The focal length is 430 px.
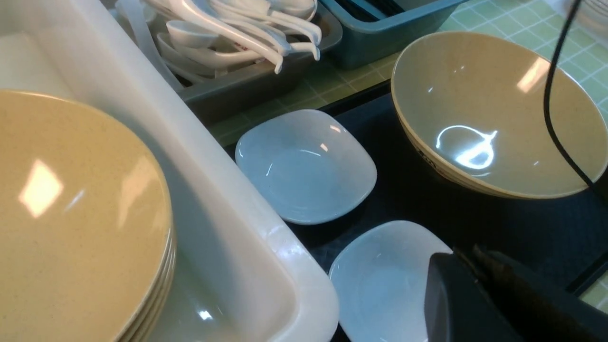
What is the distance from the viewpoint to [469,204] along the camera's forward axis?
45.8cm

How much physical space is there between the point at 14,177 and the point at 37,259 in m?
0.064

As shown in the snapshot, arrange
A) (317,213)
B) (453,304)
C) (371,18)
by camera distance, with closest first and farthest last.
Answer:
(453,304)
(317,213)
(371,18)

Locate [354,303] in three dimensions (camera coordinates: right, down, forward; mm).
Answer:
(41, 107, 361)

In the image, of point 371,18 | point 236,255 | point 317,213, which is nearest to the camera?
point 236,255

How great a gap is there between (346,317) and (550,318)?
276 millimetres

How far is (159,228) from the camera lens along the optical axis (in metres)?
0.269

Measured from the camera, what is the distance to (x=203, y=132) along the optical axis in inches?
10.91

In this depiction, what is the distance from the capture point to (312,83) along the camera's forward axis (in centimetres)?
53.8

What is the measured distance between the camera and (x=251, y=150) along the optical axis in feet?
1.410

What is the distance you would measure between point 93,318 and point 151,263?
59 millimetres

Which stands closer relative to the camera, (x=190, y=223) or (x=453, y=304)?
(x=453, y=304)

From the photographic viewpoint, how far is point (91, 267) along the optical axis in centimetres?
30.3

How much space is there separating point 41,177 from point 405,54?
0.343m

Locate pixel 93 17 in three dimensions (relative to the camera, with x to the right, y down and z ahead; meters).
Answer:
(-0.161, -0.120, 0.326)

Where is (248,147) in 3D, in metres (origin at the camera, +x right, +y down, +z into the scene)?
(-0.058, -0.028, 0.428)

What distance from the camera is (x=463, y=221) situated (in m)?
0.444

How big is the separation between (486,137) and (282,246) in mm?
351

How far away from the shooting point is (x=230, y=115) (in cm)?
48.2

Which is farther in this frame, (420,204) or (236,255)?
(420,204)

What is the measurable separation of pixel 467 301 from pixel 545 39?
2.306 ft

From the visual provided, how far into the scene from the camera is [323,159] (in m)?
0.457

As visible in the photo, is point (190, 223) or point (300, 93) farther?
point (300, 93)
